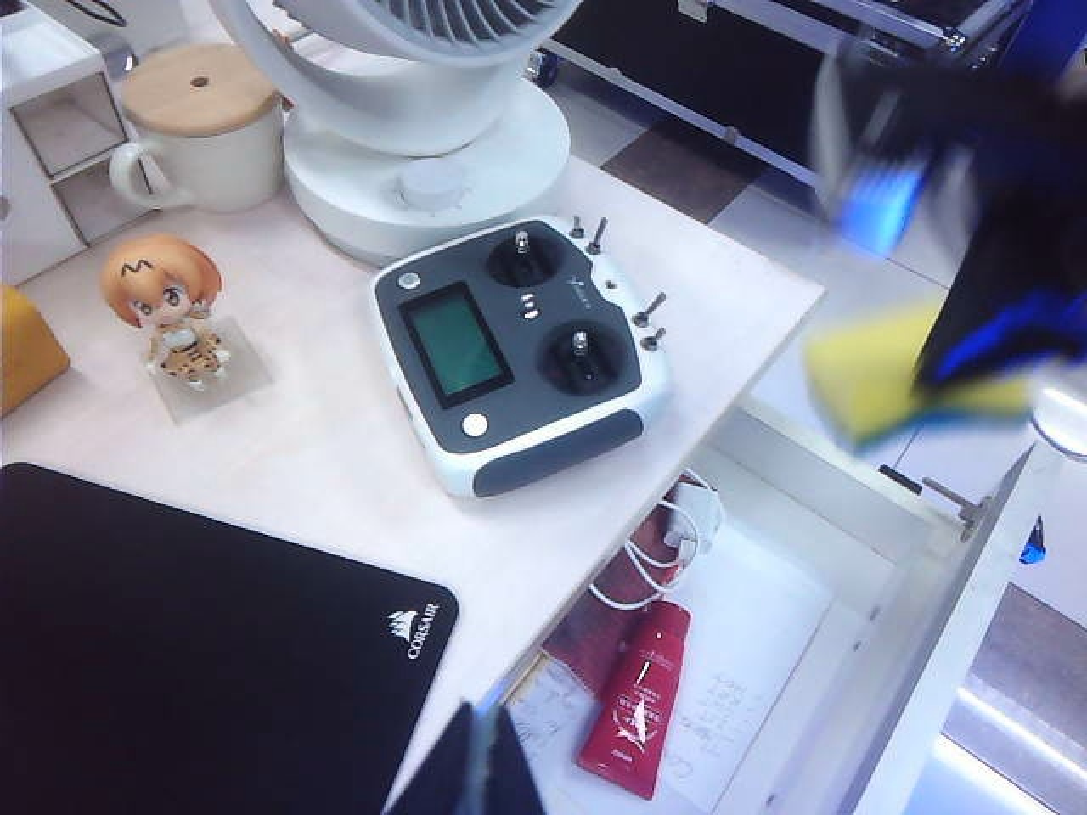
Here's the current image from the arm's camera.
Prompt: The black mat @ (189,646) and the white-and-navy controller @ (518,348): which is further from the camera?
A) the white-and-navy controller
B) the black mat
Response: A)

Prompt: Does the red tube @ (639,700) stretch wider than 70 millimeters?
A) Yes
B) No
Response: B)

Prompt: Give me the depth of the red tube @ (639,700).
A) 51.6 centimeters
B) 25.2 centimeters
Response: A)

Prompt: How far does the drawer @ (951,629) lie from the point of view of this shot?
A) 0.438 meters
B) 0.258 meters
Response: A)

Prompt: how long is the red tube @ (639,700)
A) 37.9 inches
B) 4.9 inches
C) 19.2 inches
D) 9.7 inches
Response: B)

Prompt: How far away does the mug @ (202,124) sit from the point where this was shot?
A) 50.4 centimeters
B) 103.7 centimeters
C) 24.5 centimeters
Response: A)

